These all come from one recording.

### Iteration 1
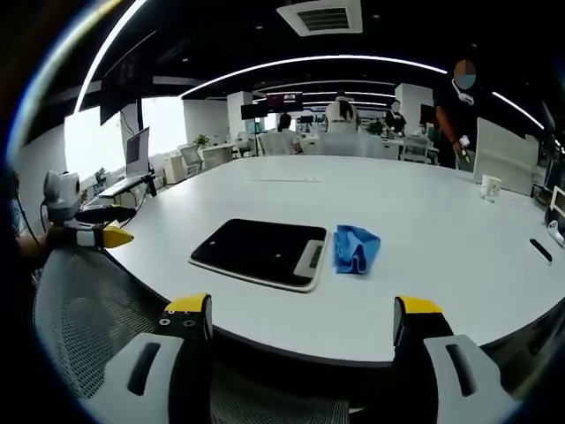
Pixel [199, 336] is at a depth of 0.06 m.

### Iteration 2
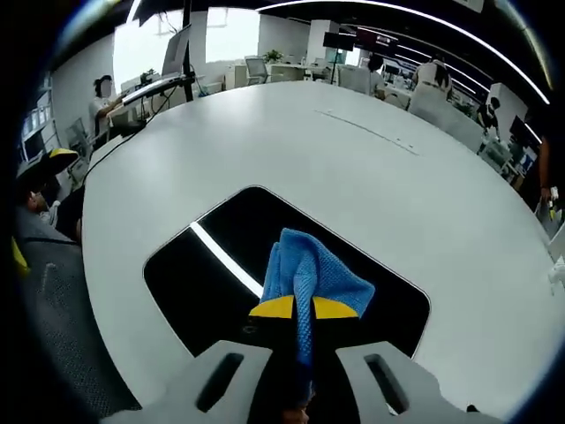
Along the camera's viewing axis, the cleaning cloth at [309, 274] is 0.12 m out.
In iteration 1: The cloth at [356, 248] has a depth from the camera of 0.25 m.
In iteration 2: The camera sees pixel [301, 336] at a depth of 0.08 m.
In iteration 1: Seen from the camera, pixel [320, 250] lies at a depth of 0.30 m.
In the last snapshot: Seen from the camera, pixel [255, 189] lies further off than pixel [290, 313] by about 0.12 m.
